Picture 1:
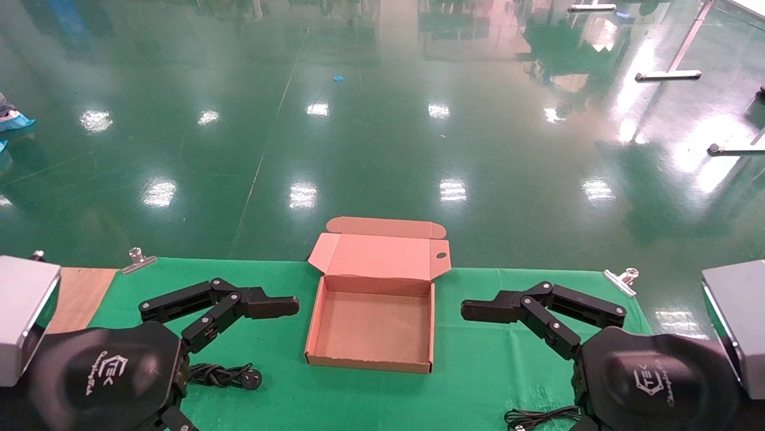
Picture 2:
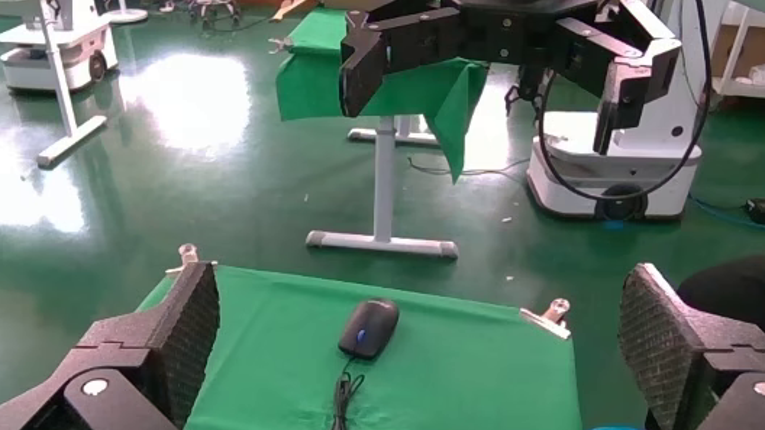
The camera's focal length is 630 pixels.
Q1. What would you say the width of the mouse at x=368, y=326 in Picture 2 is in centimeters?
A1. 6.3

